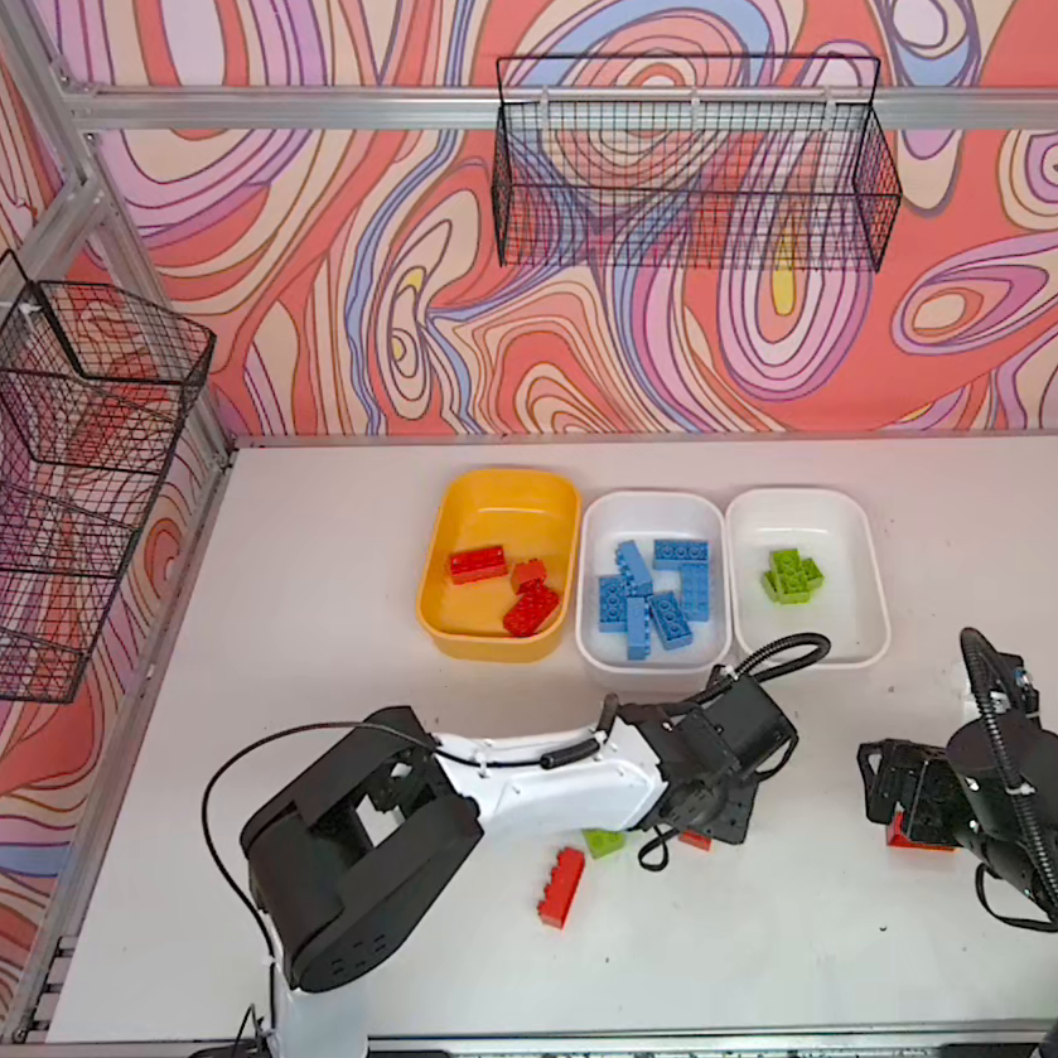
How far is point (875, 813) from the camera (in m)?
0.702
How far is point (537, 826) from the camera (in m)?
0.564
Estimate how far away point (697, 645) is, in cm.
104.0
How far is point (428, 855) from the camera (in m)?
0.462
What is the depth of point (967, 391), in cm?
125.2
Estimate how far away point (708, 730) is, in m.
0.710
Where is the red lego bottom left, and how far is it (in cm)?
(563, 880), 84.3 cm
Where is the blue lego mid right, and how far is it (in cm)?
(667, 554), 108.9 cm
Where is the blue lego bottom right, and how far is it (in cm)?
(666, 617), 103.2 cm
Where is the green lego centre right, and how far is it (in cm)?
(797, 590), 104.2 cm
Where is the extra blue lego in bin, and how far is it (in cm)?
(670, 621), 103.2 cm
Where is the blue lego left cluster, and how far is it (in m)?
(612, 594), 1.051 m
